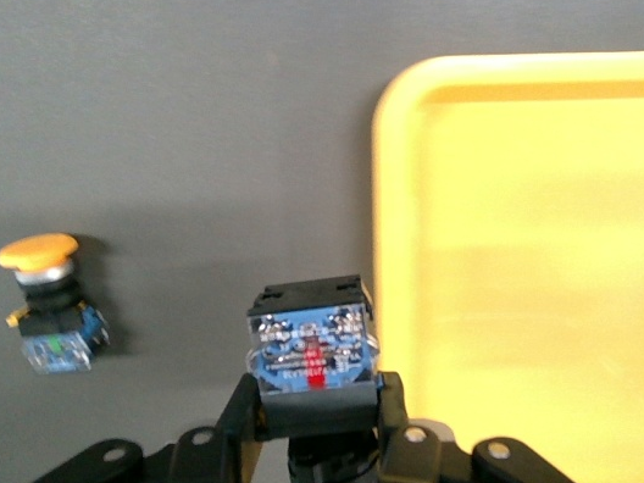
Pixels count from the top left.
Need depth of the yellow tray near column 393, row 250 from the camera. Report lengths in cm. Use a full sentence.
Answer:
The range from the camera to the yellow tray near column 393, row 250 is 25.7cm.
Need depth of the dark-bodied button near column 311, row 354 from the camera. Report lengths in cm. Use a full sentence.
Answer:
The range from the camera to the dark-bodied button near column 311, row 354 is 13.7cm.
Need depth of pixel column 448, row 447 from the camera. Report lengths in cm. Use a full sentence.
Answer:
The range from the camera to pixel column 448, row 447 is 11.9cm.
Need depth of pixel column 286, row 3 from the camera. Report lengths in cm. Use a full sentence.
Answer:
The range from the camera to pixel column 286, row 3 is 25.1cm.
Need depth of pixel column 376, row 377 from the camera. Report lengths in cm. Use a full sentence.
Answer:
The range from the camera to pixel column 376, row 377 is 13.8cm.
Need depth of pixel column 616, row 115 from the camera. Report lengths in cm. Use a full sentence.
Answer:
The range from the camera to pixel column 616, row 115 is 26.4cm.
